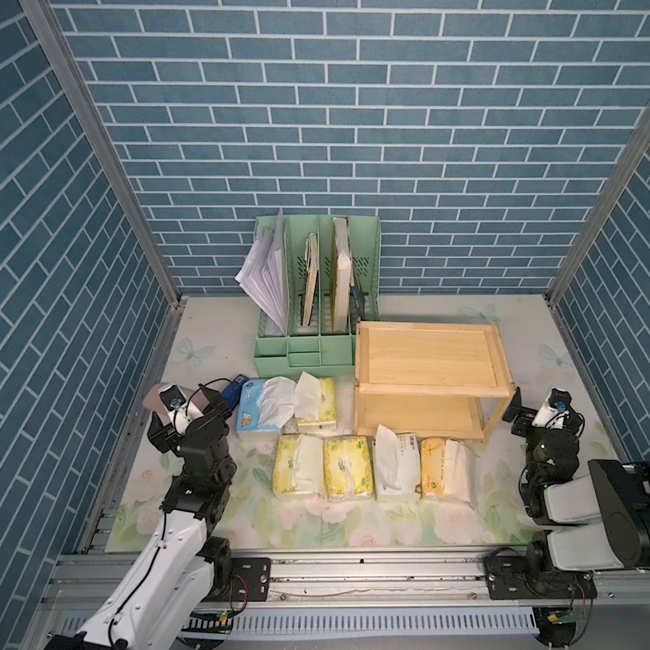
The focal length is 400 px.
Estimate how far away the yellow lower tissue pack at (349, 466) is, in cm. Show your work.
Edge pixels: (325, 466), (373, 466)
True size ≈ 10.3 cm
Size in the image = 373 - 325 = 48 px
Depth = focal length · true size / size in the image = 400 · 10.3 / 48 = 85.8 cm
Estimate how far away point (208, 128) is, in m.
0.881
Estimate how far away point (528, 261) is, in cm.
119.0
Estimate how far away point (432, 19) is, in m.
0.733
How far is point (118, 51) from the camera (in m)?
0.774
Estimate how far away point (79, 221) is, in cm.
84.3
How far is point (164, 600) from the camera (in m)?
0.501
